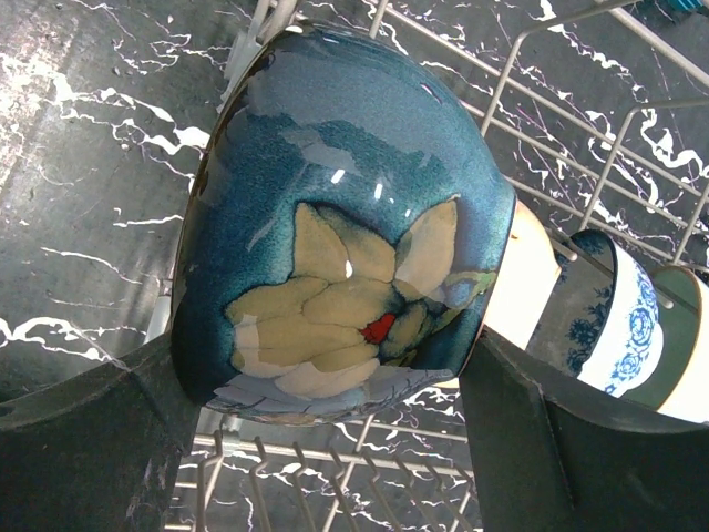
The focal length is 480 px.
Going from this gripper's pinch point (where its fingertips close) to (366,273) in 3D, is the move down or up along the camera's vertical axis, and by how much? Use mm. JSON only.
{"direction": "up", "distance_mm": 18}

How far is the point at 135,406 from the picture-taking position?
93mm

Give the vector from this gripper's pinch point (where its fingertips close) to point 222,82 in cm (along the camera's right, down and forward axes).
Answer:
(-6.9, -12.3, 12.4)

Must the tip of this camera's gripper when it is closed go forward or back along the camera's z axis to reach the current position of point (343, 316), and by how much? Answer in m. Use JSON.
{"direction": "back", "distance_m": 0.046}

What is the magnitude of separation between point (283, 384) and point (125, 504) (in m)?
0.038

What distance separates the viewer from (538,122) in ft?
1.147

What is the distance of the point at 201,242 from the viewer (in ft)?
0.327

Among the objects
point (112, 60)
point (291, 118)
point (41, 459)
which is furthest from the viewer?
point (112, 60)

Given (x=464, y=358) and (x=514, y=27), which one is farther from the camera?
(x=514, y=27)

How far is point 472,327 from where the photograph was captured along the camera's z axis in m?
0.118

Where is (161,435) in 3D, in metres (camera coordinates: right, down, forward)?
(-0.042, 0.037, 0.104)

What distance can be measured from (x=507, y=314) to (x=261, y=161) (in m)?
0.150

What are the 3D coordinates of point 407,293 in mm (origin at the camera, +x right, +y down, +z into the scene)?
(12, 6, 105)

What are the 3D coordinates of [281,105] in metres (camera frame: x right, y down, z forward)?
(-0.015, -0.032, 0.098)

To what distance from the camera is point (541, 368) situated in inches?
3.91

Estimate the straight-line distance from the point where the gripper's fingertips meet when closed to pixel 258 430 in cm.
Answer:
21.7

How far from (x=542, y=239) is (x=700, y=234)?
31.5 cm

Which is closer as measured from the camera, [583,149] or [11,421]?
[11,421]

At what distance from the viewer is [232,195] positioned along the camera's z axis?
0.317 feet

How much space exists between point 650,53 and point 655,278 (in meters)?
0.186

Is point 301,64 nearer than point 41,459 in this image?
No

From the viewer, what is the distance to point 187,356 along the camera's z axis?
11.0 cm

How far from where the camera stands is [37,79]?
24.4 cm

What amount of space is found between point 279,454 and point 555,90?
0.332m

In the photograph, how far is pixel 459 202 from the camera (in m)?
0.105

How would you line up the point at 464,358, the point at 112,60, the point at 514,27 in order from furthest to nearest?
1. the point at 514,27
2. the point at 112,60
3. the point at 464,358
